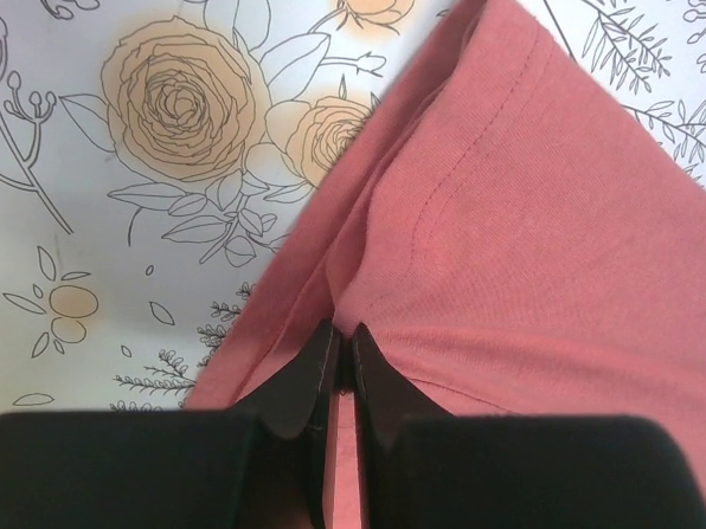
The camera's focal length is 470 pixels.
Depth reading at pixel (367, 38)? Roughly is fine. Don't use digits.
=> one hundred nineteen millimetres
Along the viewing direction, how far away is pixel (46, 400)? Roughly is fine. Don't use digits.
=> one hundred forty-four millimetres
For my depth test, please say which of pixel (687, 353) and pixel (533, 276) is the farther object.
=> pixel (687, 353)
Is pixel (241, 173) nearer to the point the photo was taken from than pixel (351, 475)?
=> yes
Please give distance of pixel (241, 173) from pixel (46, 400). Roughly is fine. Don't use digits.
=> ninety-seven millimetres
